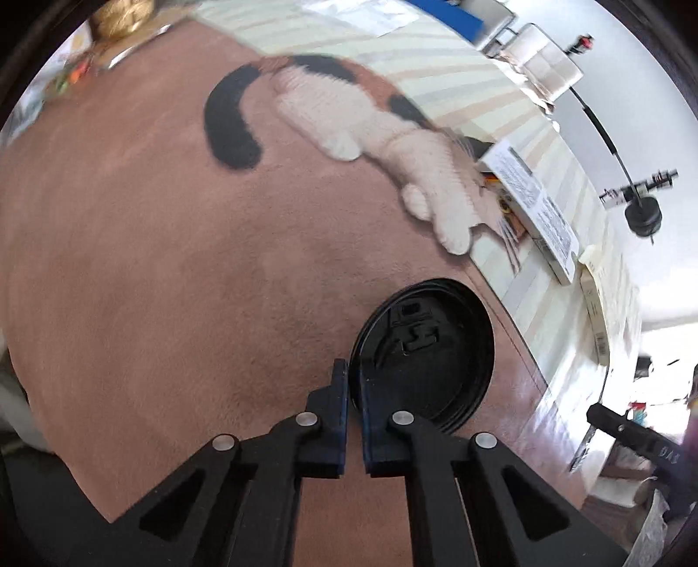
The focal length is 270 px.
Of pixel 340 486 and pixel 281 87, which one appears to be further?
pixel 281 87

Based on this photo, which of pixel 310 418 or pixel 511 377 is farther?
pixel 511 377

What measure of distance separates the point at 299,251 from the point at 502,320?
0.15 meters

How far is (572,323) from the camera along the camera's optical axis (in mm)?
211

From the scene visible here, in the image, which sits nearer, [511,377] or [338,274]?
[338,274]

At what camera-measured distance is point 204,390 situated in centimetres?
11.3

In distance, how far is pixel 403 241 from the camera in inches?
6.30

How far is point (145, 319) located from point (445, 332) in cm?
16.4

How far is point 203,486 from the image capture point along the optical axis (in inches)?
1.80

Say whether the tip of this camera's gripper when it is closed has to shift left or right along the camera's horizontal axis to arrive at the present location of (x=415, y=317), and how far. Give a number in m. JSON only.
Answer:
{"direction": "right", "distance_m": 0.035}

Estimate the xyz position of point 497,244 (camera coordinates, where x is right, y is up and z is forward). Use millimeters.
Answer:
(115, 40, 186)

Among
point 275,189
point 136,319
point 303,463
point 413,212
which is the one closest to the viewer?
point 303,463

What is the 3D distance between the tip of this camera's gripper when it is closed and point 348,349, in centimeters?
1.1

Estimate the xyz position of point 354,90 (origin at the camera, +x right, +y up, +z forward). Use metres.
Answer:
(0.003, 0.168, 0.172)

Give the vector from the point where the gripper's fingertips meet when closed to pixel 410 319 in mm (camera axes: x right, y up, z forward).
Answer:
(32, 22, 9)

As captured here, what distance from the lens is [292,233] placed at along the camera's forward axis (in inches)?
5.51

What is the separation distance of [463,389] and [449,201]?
0.13m

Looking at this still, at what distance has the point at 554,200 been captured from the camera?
23.4cm

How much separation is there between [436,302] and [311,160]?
0.11 meters

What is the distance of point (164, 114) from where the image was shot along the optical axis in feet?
0.41

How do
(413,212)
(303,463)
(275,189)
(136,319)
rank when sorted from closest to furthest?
(303,463) < (136,319) < (275,189) < (413,212)

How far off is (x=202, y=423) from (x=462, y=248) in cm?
19.2

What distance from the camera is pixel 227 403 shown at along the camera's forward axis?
0.12 meters

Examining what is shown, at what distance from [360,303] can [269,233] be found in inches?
2.44

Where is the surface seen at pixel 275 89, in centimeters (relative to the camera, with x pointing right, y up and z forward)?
(-5.6, 15.5, 15.2)

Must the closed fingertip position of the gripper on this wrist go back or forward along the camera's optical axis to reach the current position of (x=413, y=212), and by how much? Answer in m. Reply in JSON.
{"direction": "forward", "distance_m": 0.036}

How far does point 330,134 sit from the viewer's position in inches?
6.19
